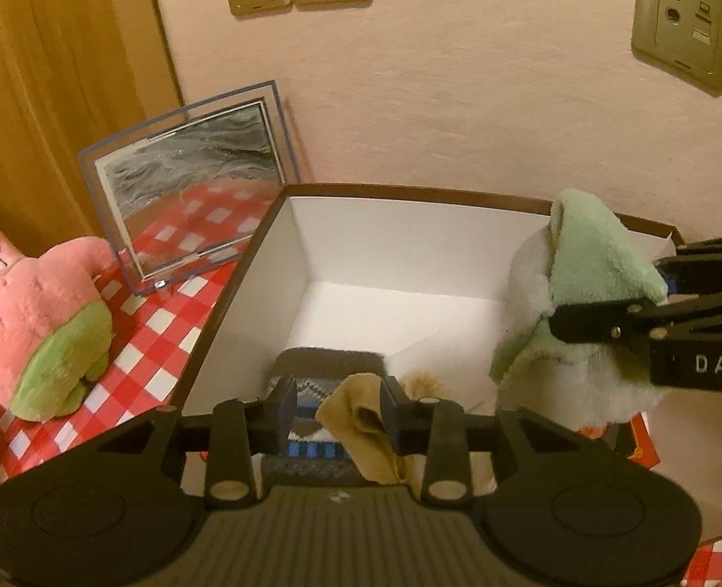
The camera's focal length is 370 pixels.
Determine the distance from the patterned knit sock at <319, 372> to the limp tan cloth at <363, 427>. 6.4 centimetres
From this vantage point, how far off is the pink star-shaped plush at <24, 322>? 21.1 centimetres
Estimate the camera's range to the patterned knit sock at <319, 372>. 27.3 centimetres
